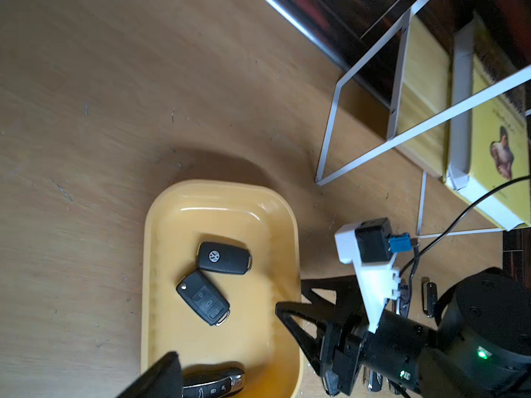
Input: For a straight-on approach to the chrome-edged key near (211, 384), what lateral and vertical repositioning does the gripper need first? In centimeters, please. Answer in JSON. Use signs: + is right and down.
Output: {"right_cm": -10.0, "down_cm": 19.6}
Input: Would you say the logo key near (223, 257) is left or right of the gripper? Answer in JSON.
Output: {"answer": "left"}
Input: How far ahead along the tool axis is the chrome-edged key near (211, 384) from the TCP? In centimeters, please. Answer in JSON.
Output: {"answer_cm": 11.2}
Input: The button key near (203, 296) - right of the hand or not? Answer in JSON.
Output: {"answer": false}
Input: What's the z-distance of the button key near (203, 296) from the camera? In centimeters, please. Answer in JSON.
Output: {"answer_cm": 29.4}
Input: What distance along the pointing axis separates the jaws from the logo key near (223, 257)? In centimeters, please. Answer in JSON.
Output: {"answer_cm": 19.6}
